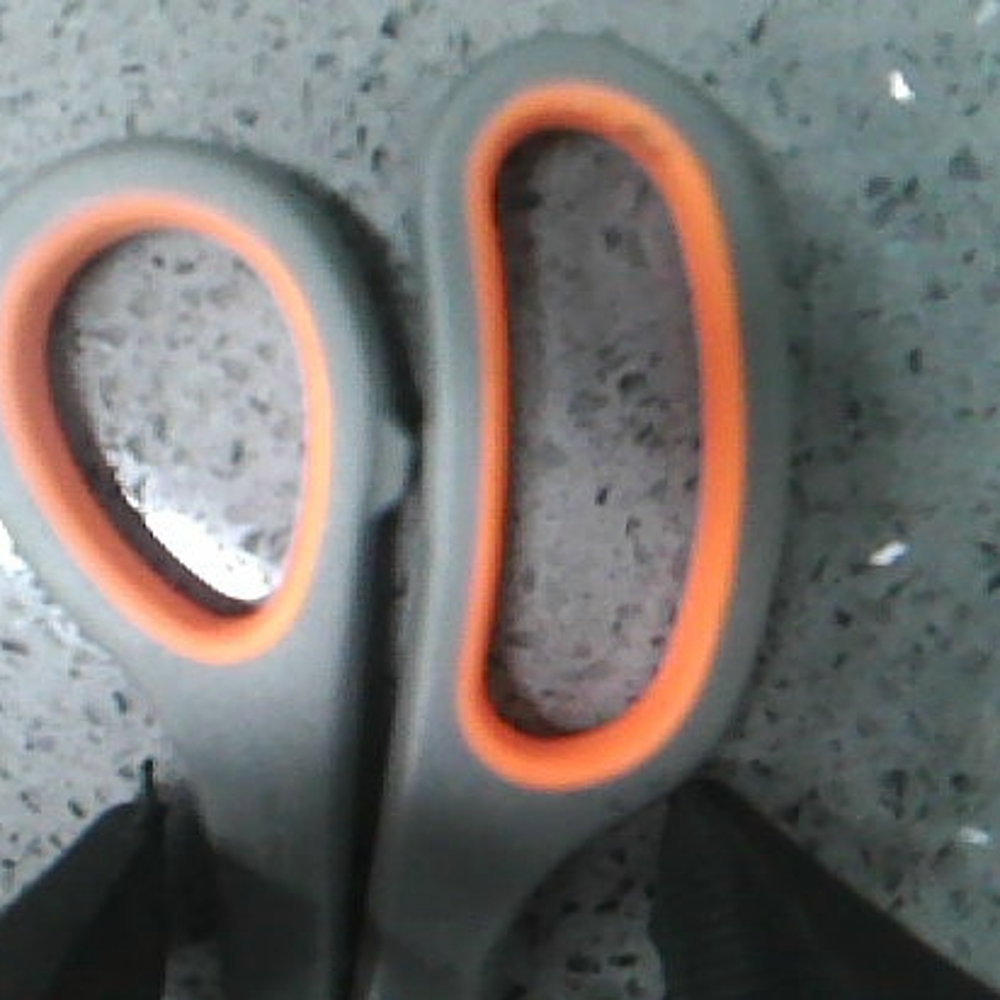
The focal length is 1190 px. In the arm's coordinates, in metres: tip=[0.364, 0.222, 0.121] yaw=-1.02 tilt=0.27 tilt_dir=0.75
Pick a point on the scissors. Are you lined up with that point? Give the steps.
Scissors: at (379, 867)
Where the gripper would land: (426, 880)
Offset right in the image: about -0.005 m
Offset up in the image: about 0.002 m
Image right, in the arm's axes = (cos(yaw), sin(yaw)) = (cos(-1.02), sin(-1.02)) = (0.523, -0.852)
Image up, in the arm's axes = (-sin(yaw), cos(yaw)) = (0.852, 0.523)
Move = offset right * image right + offset up * image up = -0.005 * (0.523, -0.852) + 0.002 * (0.852, 0.523) = (-0.001, 0.005) m
New position = tip + move = (0.364, 0.222) + (-0.001, 0.005) = (0.363, 0.227) m
Length of the move = sqrt((-0.001)^2 + 0.005^2) = 0.005 m
Lined up (within 0.02 m)? 0.005 < 0.02, so yes
